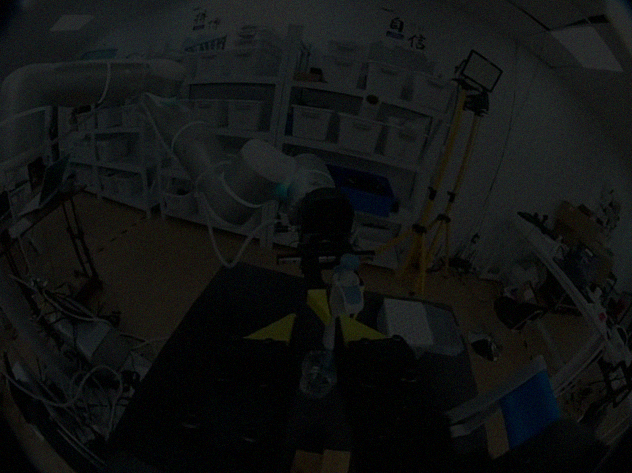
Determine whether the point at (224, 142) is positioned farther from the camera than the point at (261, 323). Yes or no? Yes.
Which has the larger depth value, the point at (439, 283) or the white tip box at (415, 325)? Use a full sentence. Between the white tip box at (415, 325) and the point at (439, 283), the one that lies farther from the camera is the point at (439, 283).
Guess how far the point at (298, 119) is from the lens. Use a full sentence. The point at (298, 119) is at a depth of 150 centimeters.
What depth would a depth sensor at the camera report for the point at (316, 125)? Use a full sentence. The camera is separated from the point at (316, 125) by 151 centimeters.
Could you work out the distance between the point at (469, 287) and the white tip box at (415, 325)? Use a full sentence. As the crow flies, the point at (469, 287) to the white tip box at (415, 325) is 205 centimeters.
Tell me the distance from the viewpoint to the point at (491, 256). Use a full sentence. Seen from the camera, the point at (491, 256) lies at a depth of 205 centimeters.
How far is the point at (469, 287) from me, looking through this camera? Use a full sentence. Along the camera's viewing axis, the point at (469, 287) is 199 centimeters out.
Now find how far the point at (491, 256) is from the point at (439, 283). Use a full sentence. The straight-line distance between the point at (439, 283) and the point at (491, 256) is 78 centimeters.
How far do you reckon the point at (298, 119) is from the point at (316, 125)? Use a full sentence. Measured point to point, the point at (298, 119) and the point at (316, 125) are 13 centimeters apart.
